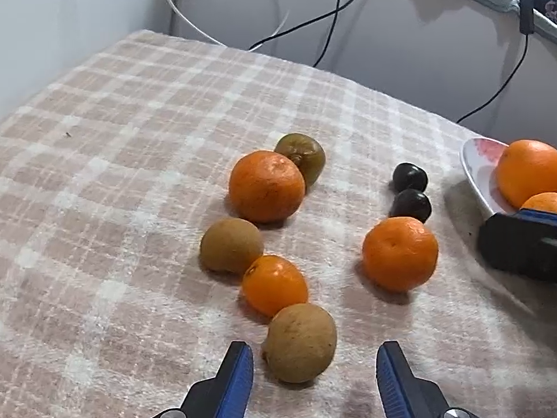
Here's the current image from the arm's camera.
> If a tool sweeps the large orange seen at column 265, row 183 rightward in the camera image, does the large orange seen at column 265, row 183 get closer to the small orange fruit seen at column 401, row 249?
Yes
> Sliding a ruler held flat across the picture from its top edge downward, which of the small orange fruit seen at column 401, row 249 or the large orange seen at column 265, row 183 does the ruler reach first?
The large orange
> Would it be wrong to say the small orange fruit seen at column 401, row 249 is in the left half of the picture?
Yes
